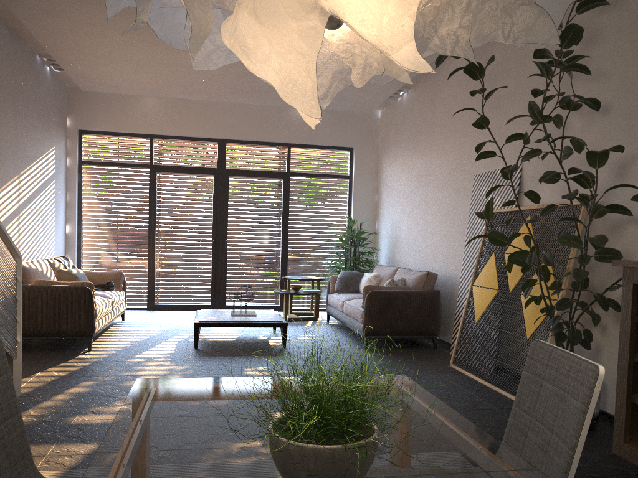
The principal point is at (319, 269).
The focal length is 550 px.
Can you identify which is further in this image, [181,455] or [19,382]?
[19,382]

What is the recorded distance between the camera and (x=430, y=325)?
21.2 feet

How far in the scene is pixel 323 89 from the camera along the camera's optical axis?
4.39 feet

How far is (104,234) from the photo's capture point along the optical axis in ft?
29.8

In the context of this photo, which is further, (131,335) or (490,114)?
(131,335)

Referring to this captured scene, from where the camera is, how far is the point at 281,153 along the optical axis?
9558 mm

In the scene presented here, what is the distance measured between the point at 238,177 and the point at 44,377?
5466 millimetres

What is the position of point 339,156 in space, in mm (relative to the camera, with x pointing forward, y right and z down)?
(9760, 369, -1998)

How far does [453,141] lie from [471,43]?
5.62 metres

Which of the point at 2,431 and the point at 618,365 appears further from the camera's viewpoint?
the point at 618,365

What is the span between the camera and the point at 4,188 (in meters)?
6.19

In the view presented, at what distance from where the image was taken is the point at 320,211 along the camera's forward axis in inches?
384

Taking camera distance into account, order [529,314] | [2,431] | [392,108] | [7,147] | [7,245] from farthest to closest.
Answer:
[392,108]
[7,147]
[529,314]
[7,245]
[2,431]

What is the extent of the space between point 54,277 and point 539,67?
18.4 ft

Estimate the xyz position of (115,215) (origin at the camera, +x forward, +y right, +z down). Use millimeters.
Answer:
(9109, -3359, -897)

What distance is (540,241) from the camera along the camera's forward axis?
485 centimetres

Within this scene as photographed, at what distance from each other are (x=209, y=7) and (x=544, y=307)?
3.69 m

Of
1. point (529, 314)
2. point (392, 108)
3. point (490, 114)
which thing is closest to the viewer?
point (529, 314)

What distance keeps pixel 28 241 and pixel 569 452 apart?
715 cm

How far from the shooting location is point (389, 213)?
9.07m

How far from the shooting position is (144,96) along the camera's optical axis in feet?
29.3

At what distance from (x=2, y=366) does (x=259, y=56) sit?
3.86 feet

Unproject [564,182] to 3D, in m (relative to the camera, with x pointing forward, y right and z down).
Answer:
(4.53, 2.02, -0.71)
